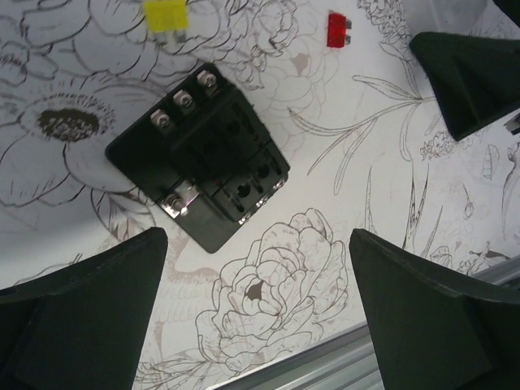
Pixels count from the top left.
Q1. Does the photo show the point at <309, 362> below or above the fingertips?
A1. below

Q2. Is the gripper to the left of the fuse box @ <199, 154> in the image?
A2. no

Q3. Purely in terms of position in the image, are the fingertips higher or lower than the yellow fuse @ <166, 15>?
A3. lower

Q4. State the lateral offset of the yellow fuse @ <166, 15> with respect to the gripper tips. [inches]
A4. 1.4 in left

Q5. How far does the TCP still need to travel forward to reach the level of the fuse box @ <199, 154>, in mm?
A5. 32 mm

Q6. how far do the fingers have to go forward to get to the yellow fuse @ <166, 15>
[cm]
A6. 7.5 cm

